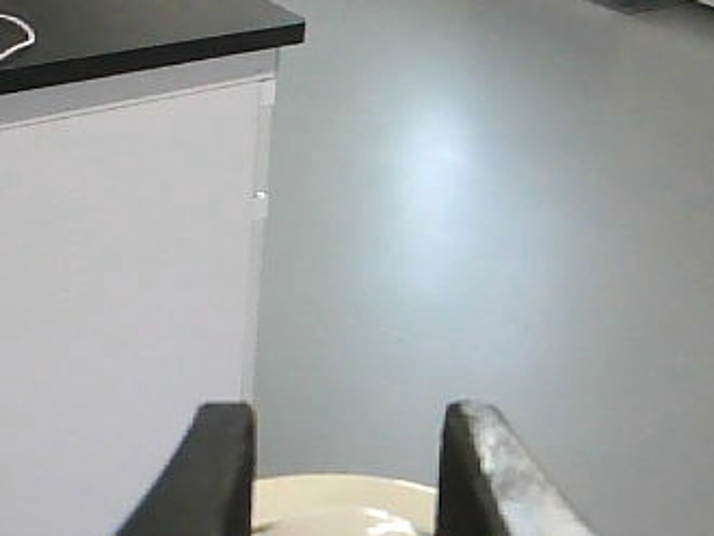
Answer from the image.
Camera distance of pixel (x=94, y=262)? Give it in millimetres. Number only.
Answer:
1148
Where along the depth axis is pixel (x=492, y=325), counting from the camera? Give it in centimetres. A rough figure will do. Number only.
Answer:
210
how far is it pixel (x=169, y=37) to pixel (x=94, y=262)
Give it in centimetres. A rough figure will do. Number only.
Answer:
25
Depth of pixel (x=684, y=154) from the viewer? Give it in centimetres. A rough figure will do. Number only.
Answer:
291
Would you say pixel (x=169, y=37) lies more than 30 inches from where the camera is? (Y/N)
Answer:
Y
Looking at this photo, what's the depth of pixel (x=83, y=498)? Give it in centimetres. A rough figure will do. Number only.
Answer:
131
